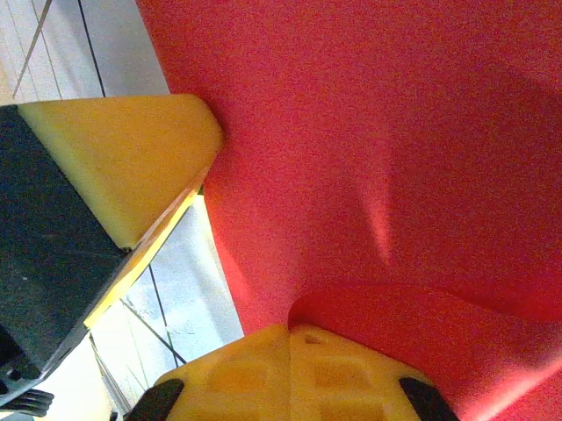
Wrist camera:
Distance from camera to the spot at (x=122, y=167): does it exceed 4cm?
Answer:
yes
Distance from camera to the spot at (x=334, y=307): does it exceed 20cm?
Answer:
no
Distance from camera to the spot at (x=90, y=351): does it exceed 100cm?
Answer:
no
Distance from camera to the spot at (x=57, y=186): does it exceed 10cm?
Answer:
no
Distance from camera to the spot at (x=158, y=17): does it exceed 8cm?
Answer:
yes
